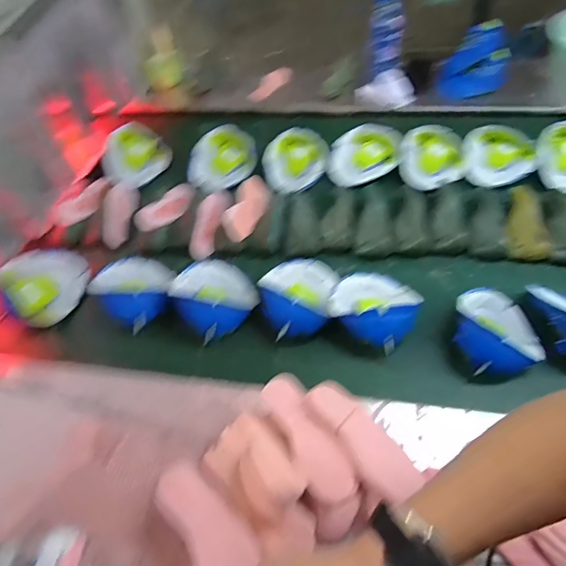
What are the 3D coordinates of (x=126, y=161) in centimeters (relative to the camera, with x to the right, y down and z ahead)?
(-37.6, -29.4, 101.3)

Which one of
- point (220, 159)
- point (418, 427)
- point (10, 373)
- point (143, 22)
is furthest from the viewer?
point (143, 22)

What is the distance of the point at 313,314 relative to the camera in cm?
68.8

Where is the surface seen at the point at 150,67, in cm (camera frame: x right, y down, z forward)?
(-38.6, -62.6, 121.4)

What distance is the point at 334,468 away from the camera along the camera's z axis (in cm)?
49.5

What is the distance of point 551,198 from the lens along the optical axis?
86.0cm

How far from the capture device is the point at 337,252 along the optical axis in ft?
2.64

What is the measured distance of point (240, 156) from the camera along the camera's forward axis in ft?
3.35

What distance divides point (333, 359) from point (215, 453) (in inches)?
12.24

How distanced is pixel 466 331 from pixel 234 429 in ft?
1.24

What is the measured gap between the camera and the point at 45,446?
0.59 metres

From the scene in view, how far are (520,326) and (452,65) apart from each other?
768mm

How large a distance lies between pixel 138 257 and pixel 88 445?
38.5 cm

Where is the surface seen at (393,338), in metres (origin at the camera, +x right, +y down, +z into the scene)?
(0.177, 0.088, 0.676)

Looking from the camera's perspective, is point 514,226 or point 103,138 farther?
point 103,138

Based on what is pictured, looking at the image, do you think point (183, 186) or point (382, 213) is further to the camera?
point (183, 186)

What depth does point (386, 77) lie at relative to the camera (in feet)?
3.81

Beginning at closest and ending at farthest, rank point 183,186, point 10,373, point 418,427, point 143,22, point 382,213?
point 418,427 → point 10,373 → point 382,213 → point 183,186 → point 143,22

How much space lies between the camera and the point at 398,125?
1.13 metres

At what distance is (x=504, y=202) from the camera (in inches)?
33.95

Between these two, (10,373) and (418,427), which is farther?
(10,373)

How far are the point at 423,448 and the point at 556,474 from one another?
27.5 centimetres

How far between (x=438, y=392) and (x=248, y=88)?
0.94m
